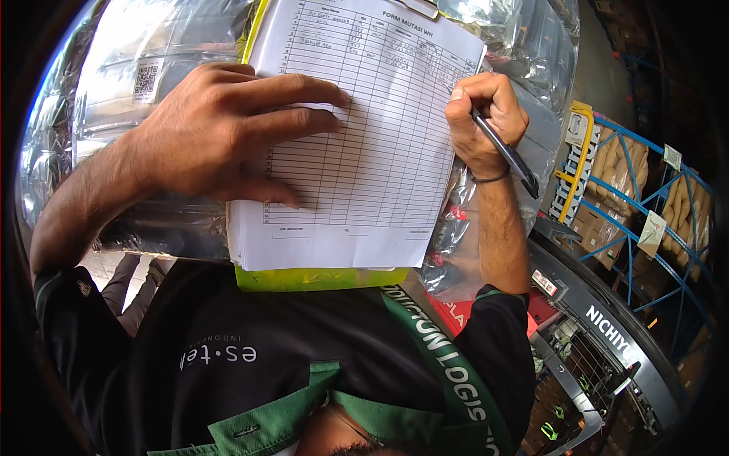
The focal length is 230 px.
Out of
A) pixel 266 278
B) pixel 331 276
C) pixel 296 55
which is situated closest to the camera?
pixel 296 55

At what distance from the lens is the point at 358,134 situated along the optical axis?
18.7cm

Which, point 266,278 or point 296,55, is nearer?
point 296,55

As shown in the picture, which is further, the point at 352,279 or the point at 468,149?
the point at 352,279

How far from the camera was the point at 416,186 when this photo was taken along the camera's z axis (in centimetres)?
23.7

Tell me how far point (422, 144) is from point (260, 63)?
0.165 meters

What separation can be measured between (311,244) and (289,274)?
56 millimetres

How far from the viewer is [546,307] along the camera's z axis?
1.372m

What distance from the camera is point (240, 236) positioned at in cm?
19.3

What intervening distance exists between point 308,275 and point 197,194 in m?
0.162

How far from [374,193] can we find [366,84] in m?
0.103

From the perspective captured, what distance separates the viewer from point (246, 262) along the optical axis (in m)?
0.205

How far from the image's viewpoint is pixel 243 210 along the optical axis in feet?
0.599

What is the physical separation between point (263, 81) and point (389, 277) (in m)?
0.274

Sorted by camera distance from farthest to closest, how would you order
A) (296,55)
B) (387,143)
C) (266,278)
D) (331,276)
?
(331,276) → (266,278) → (387,143) → (296,55)

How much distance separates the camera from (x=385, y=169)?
213mm

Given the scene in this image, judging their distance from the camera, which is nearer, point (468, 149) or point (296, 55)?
point (296, 55)

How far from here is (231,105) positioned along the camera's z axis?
9.5cm

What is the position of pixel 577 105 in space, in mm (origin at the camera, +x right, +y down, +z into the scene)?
(3087, -1884, 2073)

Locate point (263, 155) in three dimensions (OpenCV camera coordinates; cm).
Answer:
(-8.7, -6.1, 16.6)

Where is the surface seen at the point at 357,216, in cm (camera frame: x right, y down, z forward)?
(-1.4, -1.4, 23.1)

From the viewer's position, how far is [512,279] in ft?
1.000

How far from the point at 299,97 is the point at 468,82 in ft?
0.514
